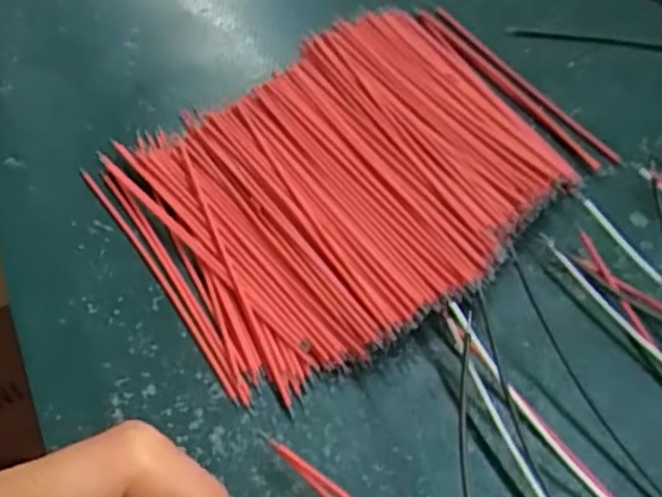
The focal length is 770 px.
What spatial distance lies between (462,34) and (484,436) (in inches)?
4.91

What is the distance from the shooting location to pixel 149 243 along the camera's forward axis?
0.196 metres

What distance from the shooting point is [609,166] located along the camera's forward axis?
20.7 cm

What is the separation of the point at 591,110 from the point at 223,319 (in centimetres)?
11.8

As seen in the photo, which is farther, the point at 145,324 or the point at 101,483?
the point at 145,324

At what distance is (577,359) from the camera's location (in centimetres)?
17.5

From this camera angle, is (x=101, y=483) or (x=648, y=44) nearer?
(x=101, y=483)

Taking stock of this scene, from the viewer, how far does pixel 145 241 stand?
0.642ft

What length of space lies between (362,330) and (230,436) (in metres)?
0.037

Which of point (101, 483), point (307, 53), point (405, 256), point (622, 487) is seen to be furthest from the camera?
point (307, 53)

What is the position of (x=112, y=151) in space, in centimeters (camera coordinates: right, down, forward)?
(-6.1, -2.7, 21.3)

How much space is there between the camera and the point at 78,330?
0.180 meters

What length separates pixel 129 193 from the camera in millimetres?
204

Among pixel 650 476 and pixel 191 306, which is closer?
pixel 650 476

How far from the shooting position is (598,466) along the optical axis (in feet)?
0.525

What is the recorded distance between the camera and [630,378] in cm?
17.2

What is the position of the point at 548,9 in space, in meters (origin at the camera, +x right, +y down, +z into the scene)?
(0.066, -0.073, 0.244)

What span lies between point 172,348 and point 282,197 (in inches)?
1.86

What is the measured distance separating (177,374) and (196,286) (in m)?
0.025

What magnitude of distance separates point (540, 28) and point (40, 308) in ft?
0.544

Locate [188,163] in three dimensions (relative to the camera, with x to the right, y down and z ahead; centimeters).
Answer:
(-3.8, -2.3, 20.6)

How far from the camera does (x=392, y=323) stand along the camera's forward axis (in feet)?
0.559

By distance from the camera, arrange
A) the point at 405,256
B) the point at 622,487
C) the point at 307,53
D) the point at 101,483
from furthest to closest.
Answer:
the point at 307,53 > the point at 405,256 > the point at 622,487 > the point at 101,483
